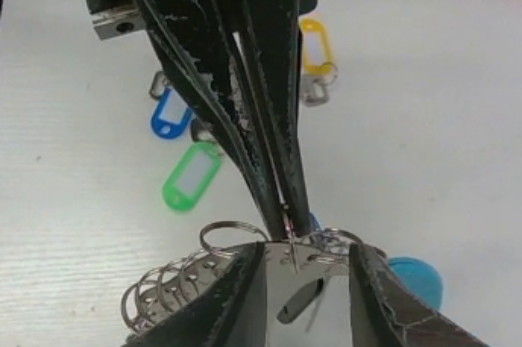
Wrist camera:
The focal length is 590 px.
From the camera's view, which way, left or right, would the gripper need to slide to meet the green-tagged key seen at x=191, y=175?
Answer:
Left.
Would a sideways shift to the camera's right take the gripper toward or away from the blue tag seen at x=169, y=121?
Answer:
Away from.
